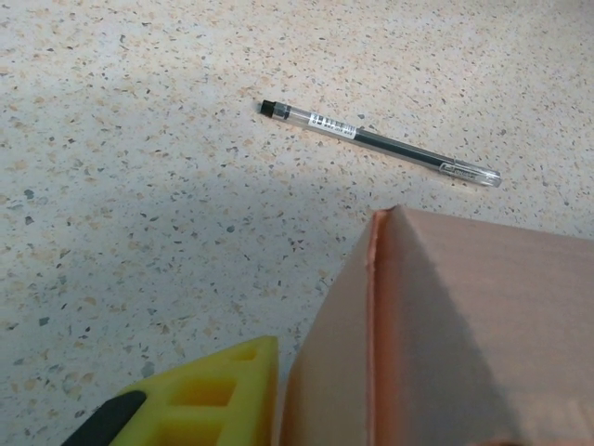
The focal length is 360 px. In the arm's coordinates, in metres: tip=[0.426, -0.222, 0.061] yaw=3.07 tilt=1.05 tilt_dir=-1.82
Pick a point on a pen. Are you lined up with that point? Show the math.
Pen: pixel (277, 111)
Spot straight below the gripper: (301, 355)
Offset right in the image ≈ -0.002 m
Offset up in the image ≈ 0.130 m
Image right, in the arm's axes = (cos(yaw), sin(yaw)) = (cos(3.07), sin(3.07)) = (-0.997, 0.072)
Image up, in the arm's axes = (-sin(yaw), cos(yaw)) = (-0.072, -0.997)
Move = offset right × image right + offset up × image up = -0.002 × (-0.997, 0.072) + 0.130 × (-0.072, -0.997) = (-0.007, -0.130) m
New position = tip + move = (0.426, -0.222) + (-0.007, -0.130) = (0.419, -0.352) m
Length of the move = √((-0.007)² + (-0.130)²) = 0.130 m
Lined up (within 0.02 m)? 0.130 ≥ 0.02, so no
